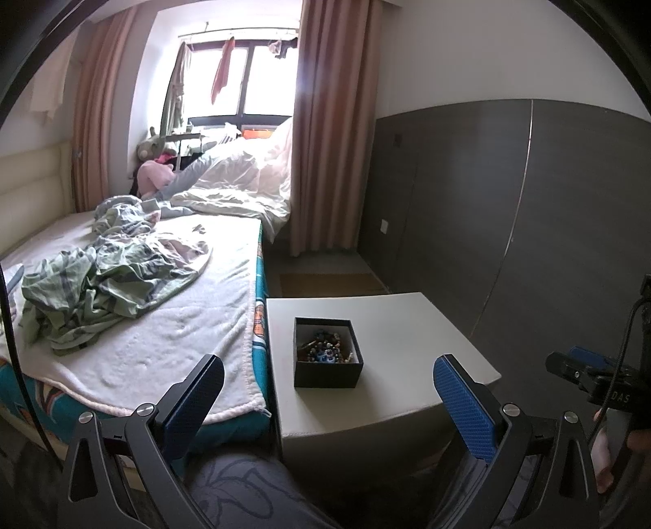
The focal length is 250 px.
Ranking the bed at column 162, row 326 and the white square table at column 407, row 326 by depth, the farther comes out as the white square table.
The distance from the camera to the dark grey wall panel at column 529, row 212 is 618 millimetres.
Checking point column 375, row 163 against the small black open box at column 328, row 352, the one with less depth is the small black open box at column 328, row 352.
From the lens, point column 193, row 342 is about 422 millimetres away.
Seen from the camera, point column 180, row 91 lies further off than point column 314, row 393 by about 1097 millimetres.
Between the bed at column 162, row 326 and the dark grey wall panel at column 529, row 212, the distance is 1095 millimetres.
